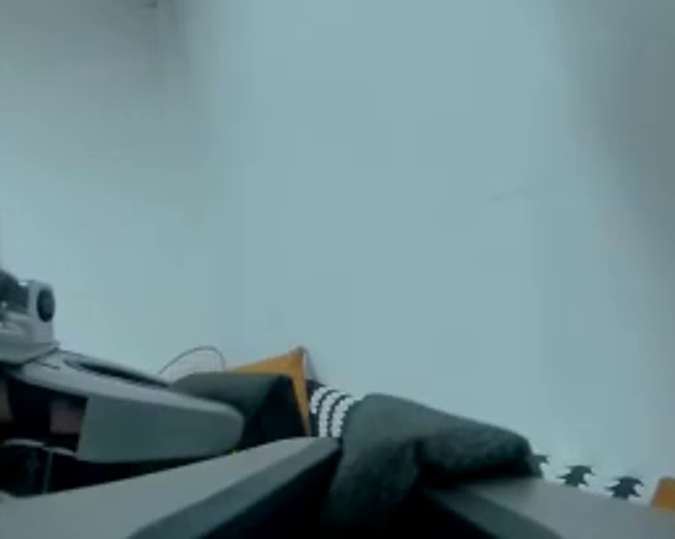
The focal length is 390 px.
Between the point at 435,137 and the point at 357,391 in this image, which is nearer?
the point at 435,137

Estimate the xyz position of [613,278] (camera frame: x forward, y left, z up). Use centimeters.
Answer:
(37.5, -29.9, -1.3)

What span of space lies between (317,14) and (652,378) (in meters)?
0.85

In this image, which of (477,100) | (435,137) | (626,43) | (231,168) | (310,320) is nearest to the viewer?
(626,43)

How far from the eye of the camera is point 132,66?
1.73m

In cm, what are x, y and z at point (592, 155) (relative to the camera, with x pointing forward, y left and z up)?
(36.5, -27.2, 12.0)

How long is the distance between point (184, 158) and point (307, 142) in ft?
3.88

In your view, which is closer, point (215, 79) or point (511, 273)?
point (511, 273)

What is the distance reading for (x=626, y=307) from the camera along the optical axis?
36.7 cm

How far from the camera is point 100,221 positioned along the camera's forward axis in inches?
64.46

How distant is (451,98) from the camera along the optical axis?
51.0 cm

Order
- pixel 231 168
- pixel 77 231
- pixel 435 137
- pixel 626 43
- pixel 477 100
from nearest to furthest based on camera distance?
1. pixel 626 43
2. pixel 477 100
3. pixel 435 137
4. pixel 231 168
5. pixel 77 231

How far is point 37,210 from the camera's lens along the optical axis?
1.52 meters

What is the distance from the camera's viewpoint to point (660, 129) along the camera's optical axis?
0.976ft

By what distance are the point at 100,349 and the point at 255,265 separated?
3.043 ft

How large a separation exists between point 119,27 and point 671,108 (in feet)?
7.60

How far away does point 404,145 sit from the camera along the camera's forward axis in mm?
615

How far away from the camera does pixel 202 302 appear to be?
1.82m

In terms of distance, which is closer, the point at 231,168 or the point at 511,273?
the point at 511,273

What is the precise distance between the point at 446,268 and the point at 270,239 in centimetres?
64.9

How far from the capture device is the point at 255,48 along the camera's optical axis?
1.01 metres

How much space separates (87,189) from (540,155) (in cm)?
184.2

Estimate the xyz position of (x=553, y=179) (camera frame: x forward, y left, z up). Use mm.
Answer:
(413, -250, 103)
